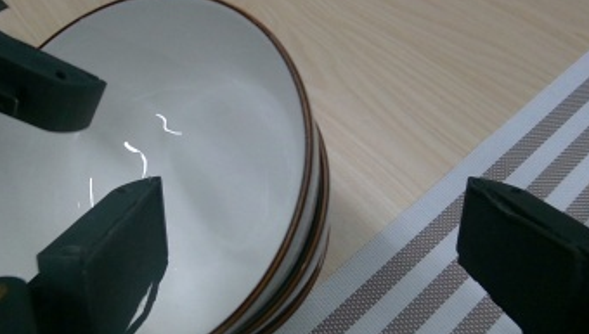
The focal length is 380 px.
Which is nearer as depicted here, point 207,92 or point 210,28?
point 210,28

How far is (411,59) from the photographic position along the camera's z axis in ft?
0.965

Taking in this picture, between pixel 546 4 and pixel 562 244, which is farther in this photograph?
pixel 546 4

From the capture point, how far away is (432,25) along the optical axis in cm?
31.5

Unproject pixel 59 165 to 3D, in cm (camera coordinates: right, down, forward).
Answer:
(-9.7, -0.1, 15.2)

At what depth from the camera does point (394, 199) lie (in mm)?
232

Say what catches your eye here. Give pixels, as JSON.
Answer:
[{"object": "bowls", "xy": [200, 189]}]

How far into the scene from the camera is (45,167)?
14.8 centimetres

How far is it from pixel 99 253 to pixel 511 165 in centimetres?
24.9

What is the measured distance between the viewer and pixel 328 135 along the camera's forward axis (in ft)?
0.847

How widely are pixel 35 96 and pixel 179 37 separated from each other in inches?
2.05

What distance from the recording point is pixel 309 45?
30.5 cm

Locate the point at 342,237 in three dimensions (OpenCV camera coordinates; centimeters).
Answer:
(2.7, 4.1, 22.0)

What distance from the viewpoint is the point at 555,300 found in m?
0.069

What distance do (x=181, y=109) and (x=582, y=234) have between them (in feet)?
0.447

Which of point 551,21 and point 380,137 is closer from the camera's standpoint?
point 380,137

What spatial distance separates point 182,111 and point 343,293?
0.414 feet

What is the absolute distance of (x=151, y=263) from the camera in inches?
3.27
